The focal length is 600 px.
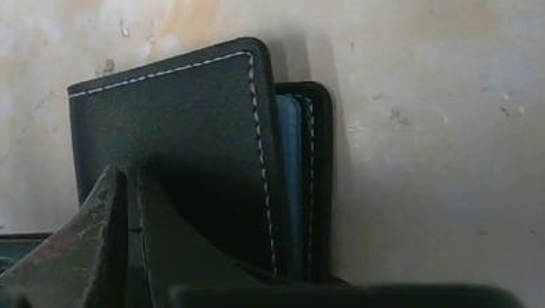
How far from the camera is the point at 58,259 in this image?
8.5cm

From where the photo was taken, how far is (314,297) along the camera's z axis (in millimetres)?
35

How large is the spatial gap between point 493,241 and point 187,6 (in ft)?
0.292

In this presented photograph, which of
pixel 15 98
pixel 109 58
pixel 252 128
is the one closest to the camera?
pixel 252 128

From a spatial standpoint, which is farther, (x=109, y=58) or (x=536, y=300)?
(x=109, y=58)

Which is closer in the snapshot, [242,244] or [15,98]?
[242,244]

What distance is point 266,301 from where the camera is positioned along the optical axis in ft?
0.114

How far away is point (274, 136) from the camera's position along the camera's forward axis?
0.126 m

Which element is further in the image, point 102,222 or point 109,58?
point 109,58

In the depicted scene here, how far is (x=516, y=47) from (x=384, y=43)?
0.078 ft

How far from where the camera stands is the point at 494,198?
117 mm

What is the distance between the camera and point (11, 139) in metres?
0.211

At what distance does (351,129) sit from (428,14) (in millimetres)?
28

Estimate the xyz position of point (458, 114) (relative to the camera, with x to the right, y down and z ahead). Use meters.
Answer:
(0.034, -0.008, 0.119)

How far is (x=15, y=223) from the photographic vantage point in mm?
214

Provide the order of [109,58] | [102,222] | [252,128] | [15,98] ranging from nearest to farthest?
1. [102,222]
2. [252,128]
3. [109,58]
4. [15,98]

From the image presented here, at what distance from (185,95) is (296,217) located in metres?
0.038

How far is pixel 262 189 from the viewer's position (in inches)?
5.05

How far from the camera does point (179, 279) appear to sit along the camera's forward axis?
8.1cm

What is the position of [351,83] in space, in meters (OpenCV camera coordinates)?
(0.016, -0.015, 0.130)

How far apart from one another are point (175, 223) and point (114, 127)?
6.1 centimetres

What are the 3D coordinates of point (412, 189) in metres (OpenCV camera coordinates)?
(0.026, 0.007, 0.126)

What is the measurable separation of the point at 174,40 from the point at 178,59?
18 millimetres
